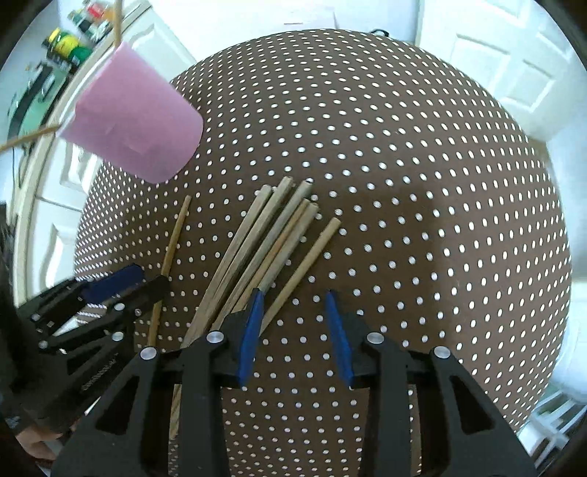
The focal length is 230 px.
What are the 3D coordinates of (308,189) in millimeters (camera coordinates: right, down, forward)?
(9, -29, 128)

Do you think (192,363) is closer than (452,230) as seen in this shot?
Yes

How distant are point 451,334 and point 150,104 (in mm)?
227

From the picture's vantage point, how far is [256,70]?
0.523ft

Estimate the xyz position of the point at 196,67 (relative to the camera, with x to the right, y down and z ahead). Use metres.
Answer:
(-0.110, -0.196, 0.185)

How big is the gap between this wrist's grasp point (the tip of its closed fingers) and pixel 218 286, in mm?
48

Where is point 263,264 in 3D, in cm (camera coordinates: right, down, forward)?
(-1.7, 1.4, 12.6)

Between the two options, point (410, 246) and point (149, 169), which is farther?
point (149, 169)

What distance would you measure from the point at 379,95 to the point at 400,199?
0.081 m

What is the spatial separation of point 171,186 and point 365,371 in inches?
6.93

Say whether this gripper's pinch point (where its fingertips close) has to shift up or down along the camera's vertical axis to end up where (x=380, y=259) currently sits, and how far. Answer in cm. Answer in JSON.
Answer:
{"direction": "up", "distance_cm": 2.6}

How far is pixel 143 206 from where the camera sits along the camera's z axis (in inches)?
6.43

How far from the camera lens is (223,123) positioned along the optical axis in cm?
15.5

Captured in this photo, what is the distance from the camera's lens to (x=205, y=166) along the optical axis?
5.97 inches

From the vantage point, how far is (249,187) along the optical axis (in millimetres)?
140

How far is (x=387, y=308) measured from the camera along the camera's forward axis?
11.0cm

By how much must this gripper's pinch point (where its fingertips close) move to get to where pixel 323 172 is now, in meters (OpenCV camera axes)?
(0.017, -0.076, 0.000)

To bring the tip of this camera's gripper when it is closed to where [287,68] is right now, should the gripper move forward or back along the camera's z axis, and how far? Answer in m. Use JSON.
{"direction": "forward", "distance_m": 0.022}

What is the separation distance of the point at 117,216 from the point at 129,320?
0.136 metres

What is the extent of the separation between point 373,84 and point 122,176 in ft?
0.819

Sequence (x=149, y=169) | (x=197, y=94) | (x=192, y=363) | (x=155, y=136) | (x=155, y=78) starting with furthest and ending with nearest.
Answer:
(x=197, y=94) > (x=149, y=169) > (x=155, y=136) > (x=155, y=78) > (x=192, y=363)

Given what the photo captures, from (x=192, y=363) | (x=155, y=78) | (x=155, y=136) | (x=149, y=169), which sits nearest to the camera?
(x=192, y=363)

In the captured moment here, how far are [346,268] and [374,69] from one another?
6.09 inches

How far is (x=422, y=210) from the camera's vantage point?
112 mm

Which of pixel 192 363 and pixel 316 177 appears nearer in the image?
pixel 192 363

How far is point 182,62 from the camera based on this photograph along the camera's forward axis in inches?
26.07

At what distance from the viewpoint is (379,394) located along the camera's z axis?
0.049 meters
